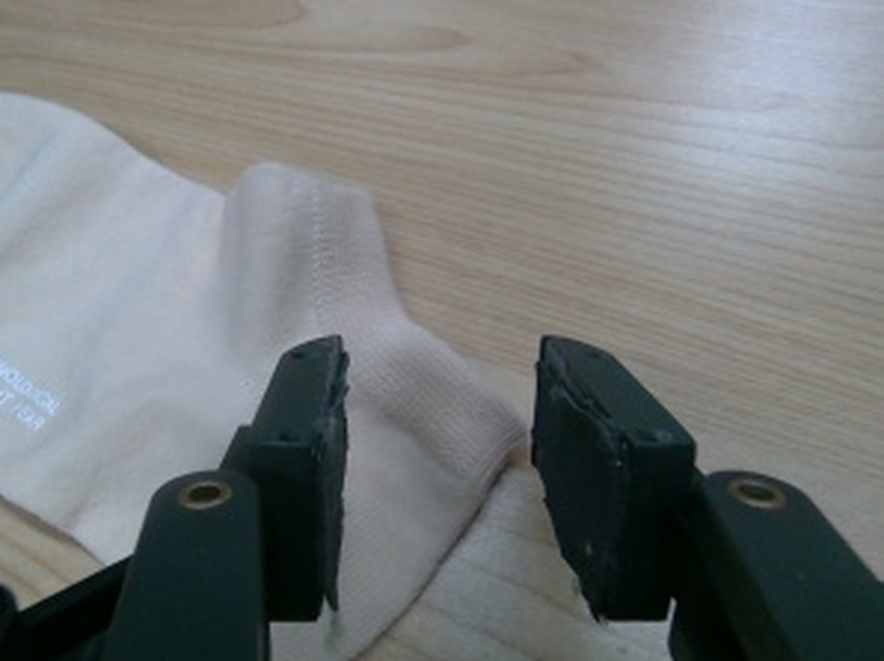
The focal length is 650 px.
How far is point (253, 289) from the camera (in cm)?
12.2
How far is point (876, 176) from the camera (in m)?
0.14
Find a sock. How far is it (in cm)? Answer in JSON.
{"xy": [43, 303], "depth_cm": 14.8}
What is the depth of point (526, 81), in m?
0.17
